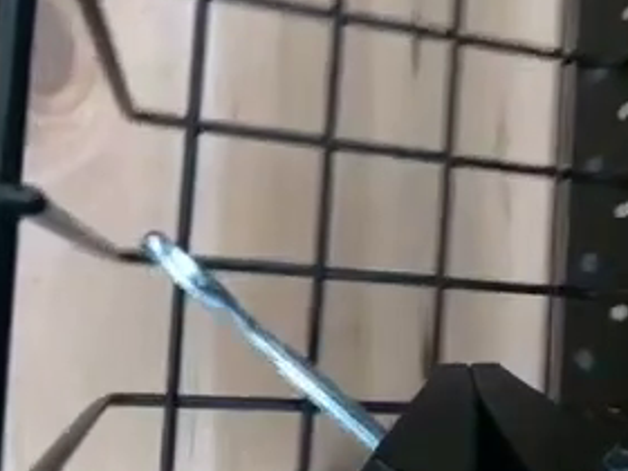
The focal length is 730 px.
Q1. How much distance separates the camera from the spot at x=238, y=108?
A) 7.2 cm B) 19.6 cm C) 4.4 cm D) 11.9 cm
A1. B

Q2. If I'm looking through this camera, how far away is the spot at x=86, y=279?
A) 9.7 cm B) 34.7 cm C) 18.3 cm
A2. C

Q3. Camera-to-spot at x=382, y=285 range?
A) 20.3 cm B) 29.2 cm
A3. A

